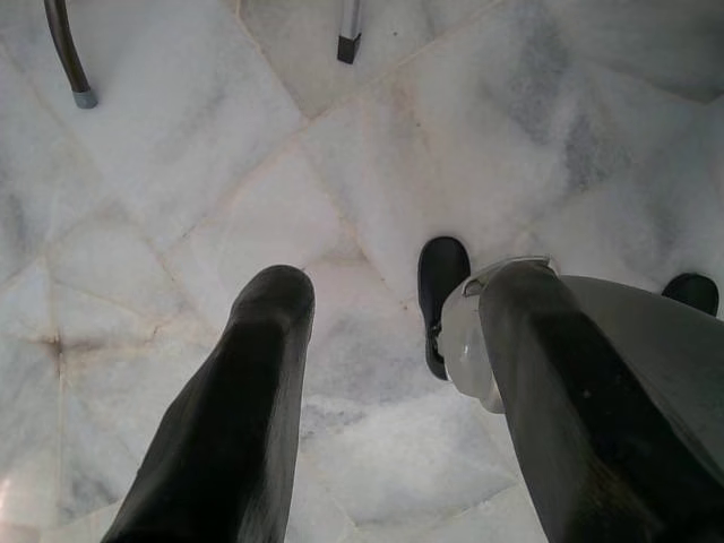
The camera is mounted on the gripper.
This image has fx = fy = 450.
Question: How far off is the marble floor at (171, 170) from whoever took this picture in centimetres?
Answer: ~60.6 cm

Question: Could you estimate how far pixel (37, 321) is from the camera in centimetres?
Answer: ~65.2 cm

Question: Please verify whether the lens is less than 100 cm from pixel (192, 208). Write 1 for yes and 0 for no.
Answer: 1

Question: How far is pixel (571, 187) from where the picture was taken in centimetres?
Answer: ~57.6 cm

